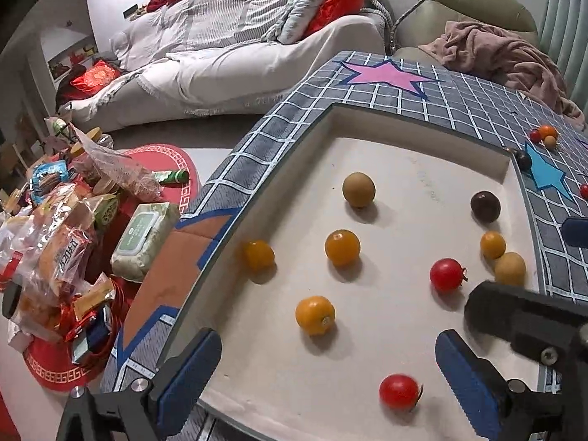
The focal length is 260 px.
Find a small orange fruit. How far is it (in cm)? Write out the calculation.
Pixel: (316, 314)
Edges: (301, 300), (329, 328)
Apparent size = sqrt((329 - 301)^2 + (328 - 300)^2) = 40 px
Actual size: about 2.2 cm
Distance from the camera = focal length * actual size / apparent size = 260 * 2.2 / 40 = 14.3 cm
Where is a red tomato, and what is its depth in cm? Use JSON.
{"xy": [399, 391], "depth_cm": 11.7}
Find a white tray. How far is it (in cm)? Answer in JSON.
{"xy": [302, 393], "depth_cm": 13.1}
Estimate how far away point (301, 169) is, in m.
0.22
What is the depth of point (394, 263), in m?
0.17
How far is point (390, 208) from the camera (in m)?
0.20
